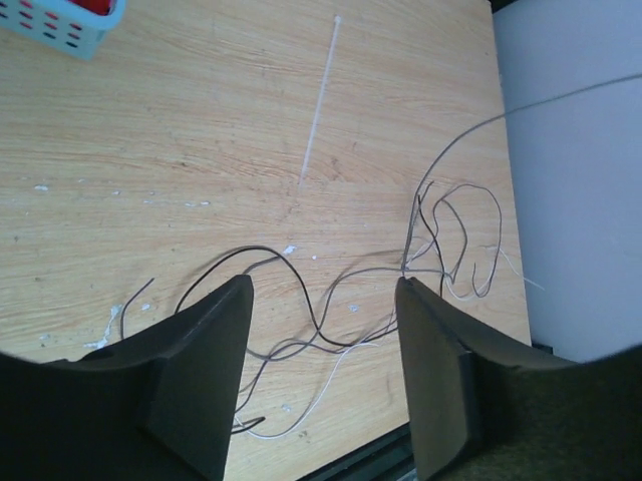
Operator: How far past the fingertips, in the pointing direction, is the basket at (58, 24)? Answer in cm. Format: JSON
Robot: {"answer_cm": 21}
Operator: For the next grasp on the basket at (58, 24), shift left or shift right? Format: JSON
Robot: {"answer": "left"}
